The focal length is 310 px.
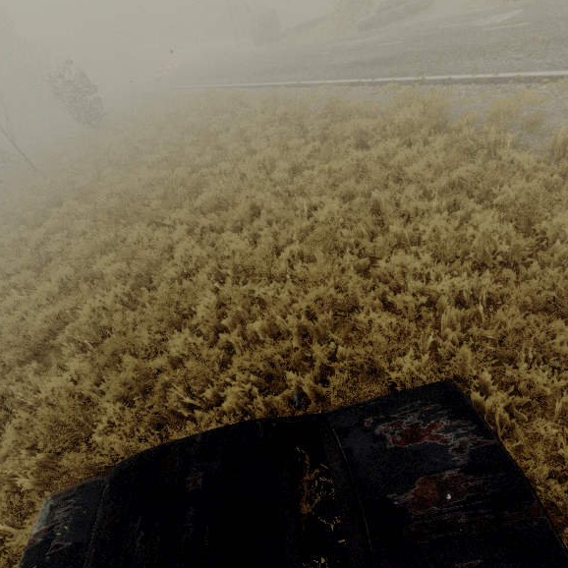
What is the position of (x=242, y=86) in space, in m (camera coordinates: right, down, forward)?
(-2.61, -12.29, 19.41)

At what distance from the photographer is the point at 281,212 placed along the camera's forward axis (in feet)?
20.9

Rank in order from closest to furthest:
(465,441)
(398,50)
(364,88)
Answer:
(465,441) → (364,88) → (398,50)

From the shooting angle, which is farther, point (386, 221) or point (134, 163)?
point (134, 163)

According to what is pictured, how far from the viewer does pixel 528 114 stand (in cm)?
605

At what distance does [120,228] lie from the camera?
8759 millimetres

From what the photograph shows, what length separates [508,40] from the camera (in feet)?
30.9

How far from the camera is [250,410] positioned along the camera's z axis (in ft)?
13.4

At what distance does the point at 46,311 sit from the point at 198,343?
168 inches

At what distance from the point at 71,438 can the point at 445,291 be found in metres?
5.58

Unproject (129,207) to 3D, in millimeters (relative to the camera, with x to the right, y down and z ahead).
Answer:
(-4914, -2420, 9868)

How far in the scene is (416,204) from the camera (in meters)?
5.24

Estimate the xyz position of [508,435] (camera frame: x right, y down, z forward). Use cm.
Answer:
(214, 145, 305)

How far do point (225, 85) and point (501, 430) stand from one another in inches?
980

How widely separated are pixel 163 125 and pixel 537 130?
18.2 metres

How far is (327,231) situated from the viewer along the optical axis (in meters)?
5.37

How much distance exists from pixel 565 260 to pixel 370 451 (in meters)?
3.60

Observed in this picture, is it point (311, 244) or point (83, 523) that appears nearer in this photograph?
point (83, 523)

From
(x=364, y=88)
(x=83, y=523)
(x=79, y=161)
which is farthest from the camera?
(x=79, y=161)

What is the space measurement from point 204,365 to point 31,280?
265 inches

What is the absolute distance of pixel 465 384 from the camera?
3492 millimetres

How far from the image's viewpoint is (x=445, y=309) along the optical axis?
4.04 meters

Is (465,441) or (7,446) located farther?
(7,446)
